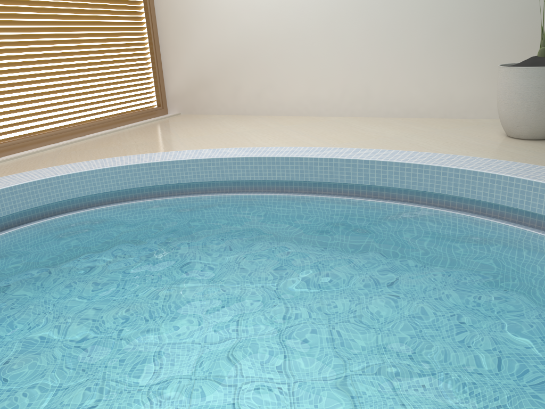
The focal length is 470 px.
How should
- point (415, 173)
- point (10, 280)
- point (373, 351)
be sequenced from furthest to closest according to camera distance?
point (415, 173)
point (10, 280)
point (373, 351)

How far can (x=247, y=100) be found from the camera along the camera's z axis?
21.5ft

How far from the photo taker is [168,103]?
712 centimetres

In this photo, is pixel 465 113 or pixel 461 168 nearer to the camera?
pixel 461 168

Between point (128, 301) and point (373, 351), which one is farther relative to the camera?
point (128, 301)

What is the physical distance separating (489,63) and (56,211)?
4.62 meters

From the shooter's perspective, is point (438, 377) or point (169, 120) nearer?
point (438, 377)

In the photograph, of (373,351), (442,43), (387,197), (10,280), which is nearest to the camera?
(373,351)

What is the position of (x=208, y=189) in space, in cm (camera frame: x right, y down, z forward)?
(-56, -13, 414)

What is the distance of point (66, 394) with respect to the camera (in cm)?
181

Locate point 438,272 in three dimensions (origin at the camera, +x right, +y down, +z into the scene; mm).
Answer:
(896, 370, 2551)

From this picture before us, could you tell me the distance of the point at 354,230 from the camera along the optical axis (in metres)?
3.17

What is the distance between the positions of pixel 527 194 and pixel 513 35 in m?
2.83

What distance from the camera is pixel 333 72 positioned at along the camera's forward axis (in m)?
5.91

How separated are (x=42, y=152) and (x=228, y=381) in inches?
158

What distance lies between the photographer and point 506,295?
2.30 m

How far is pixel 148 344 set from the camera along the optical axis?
2.08 metres

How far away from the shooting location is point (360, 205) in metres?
3.63

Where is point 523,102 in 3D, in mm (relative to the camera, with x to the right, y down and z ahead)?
(2176, -882, 4084)

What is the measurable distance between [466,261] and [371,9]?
3.84 meters

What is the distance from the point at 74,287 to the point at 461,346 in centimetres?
200

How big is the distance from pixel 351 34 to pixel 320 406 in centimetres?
492

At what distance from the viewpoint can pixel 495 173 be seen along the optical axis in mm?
3080
